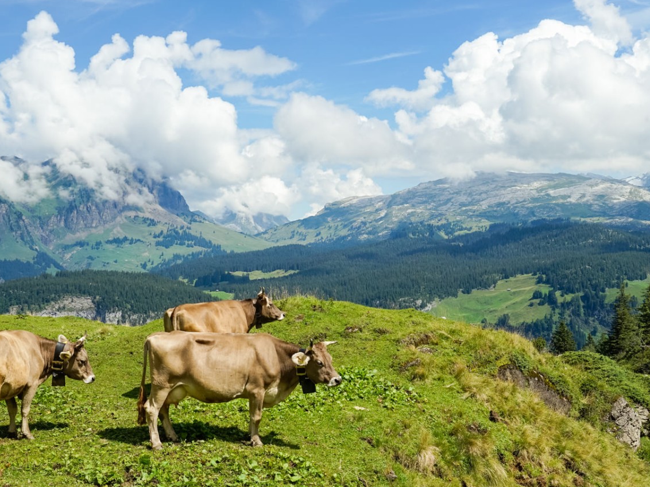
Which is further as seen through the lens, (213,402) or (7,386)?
(213,402)

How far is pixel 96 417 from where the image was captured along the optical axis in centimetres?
1708

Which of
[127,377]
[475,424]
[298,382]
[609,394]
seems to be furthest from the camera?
[609,394]

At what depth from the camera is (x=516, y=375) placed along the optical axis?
25919 mm

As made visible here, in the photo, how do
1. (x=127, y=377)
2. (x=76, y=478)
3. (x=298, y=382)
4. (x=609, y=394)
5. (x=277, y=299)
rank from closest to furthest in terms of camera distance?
(x=76, y=478)
(x=298, y=382)
(x=127, y=377)
(x=609, y=394)
(x=277, y=299)

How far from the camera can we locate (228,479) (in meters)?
13.0

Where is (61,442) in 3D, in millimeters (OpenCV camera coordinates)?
(-7529, 5721, 14378)

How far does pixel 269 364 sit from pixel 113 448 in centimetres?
494

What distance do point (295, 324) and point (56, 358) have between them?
1573 cm

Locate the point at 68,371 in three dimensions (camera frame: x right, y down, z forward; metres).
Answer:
(-8.22, 4.15, 16.20)

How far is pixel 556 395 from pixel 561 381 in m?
1.26

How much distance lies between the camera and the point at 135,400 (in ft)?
64.3

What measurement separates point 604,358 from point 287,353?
26.0m

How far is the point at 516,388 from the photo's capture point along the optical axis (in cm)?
2410

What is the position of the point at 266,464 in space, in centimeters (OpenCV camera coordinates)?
(-163, 613, 1412)

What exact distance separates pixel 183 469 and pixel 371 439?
6570 millimetres

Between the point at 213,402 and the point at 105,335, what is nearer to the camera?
the point at 213,402

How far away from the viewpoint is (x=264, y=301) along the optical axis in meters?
24.1

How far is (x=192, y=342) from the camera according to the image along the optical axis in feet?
49.7

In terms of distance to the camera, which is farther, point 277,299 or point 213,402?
point 277,299

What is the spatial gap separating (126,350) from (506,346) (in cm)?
2018

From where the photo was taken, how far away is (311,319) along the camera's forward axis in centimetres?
3064

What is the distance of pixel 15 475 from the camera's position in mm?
12036
